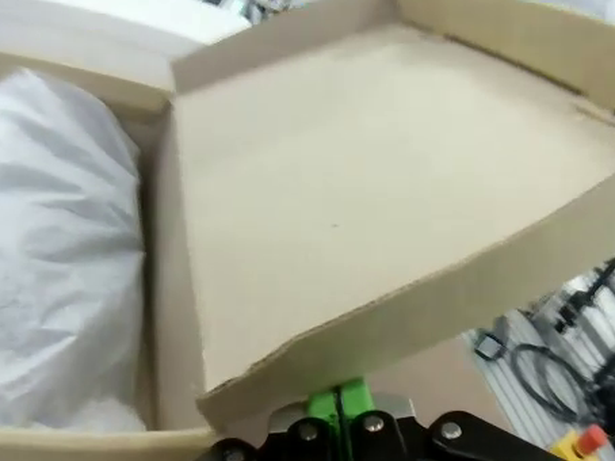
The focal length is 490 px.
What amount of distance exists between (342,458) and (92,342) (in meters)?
0.16

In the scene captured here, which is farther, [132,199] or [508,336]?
[508,336]

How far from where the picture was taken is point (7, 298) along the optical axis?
0.19 metres

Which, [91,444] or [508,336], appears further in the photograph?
[508,336]

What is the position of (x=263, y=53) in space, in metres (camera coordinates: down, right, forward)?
(-0.149, -0.035, 0.395)

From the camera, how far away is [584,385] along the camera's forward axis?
0.83 m

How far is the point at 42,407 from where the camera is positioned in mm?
174

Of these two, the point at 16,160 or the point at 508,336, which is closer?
the point at 16,160

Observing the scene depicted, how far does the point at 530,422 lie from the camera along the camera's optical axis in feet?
2.27

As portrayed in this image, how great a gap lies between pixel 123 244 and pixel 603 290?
1.06 m

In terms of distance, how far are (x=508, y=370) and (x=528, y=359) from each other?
9.0cm

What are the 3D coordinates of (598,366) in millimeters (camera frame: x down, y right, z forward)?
(268, 600, 859)

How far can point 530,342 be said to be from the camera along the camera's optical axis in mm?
888

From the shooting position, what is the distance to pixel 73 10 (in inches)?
16.39

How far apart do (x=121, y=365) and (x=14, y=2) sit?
1.252ft

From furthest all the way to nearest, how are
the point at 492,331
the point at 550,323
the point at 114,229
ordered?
the point at 550,323 > the point at 492,331 > the point at 114,229

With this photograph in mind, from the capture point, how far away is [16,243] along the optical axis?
0.21 metres

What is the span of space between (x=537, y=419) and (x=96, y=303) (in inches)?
28.67

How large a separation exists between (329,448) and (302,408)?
0.067ft

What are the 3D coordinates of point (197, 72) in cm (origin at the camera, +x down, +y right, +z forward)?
(-13.3, -9.0, 39.1)

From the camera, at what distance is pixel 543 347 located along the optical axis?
89.8cm

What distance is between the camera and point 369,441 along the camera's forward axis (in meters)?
0.10

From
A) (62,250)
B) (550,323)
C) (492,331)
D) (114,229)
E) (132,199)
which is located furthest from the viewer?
(550,323)
